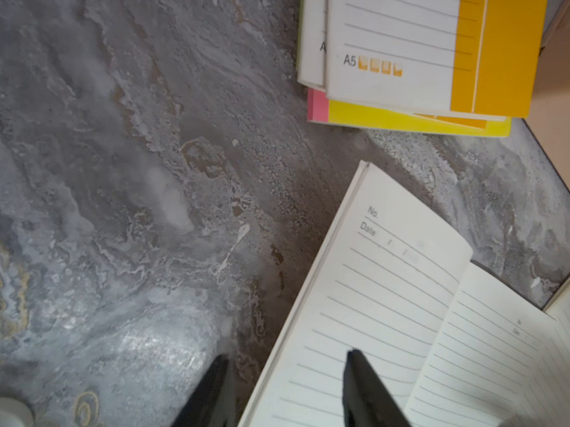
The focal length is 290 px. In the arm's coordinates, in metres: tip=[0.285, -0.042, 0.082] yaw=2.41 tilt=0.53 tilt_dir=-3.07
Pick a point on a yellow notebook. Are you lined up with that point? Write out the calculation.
Yellow notebook: pixel (335, 113)
Spot straight below the gripper: (242, 287)
Offset right in the image ≈ 0.044 m
Offset up in the image ≈ 0.085 m
Image right, in the arm's axes = (cos(yaw), sin(yaw)) = (cos(2.41), sin(2.41)) = (-0.744, 0.668)
Image up, in the arm's axes = (-sin(yaw), cos(yaw)) = (-0.668, -0.744)
Move = offset right × image right + offset up × image up = 0.044 × (-0.744, 0.668) + 0.085 × (-0.668, -0.744) = (-0.090, -0.034) m
New position = tip + move = (0.285, -0.042) + (-0.090, -0.034) = (0.195, -0.076) m
Distance to move = √((-0.090)² + (-0.034)²) = 0.096 m
Lined up (within 0.02 m)? 0.096 ≥ 0.02, so no
